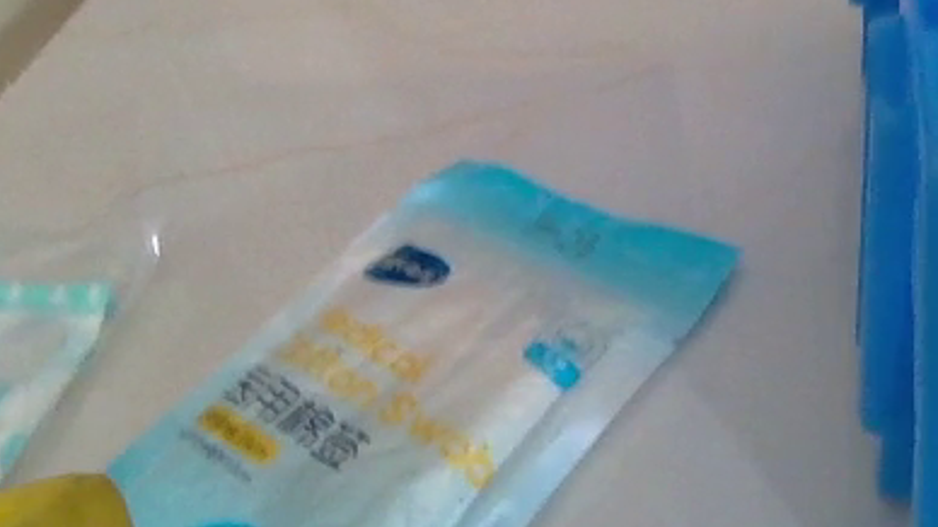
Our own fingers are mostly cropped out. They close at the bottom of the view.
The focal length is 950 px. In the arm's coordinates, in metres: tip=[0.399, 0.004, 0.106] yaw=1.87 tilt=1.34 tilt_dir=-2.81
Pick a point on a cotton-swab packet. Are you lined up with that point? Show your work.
Cotton-swab packet: pixel (421, 412)
Going straight down, the gripper lands: below the picture
Offset right in the picture ~ -0.049 m
Offset up in the picture ~ 0.075 m
Picture right, in the arm's axes = (cos(yaw), sin(yaw)) = (cos(1.87), sin(1.87)) = (-0.295, 0.956)
Picture up, in the arm's axes = (-sin(yaw), cos(yaw)) = (-0.956, -0.295)
Move = offset right * picture right + offset up * picture up = -0.049 * (-0.295, 0.956) + 0.075 * (-0.956, -0.295) = (-0.057, -0.069) m
New position = tip + move = (0.399, 0.004) + (-0.057, -0.069) = (0.342, -0.065) m
Length of the move = sqrt((-0.057)**2 + (-0.069)**2) = 0.089 m
Lined up (within 0.02 m)? 0.089 >= 0.02, so no
